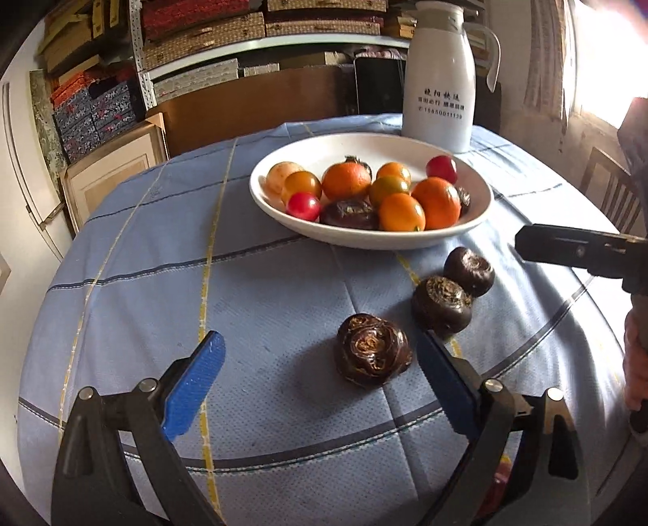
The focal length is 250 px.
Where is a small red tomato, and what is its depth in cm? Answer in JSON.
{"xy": [304, 207], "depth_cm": 19.0}
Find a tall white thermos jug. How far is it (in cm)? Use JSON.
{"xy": [440, 72], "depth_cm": 28.0}
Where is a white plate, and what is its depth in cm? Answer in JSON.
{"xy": [316, 154], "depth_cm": 31.7}
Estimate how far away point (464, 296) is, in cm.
13.9
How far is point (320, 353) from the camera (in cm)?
14.4
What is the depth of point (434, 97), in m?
0.312
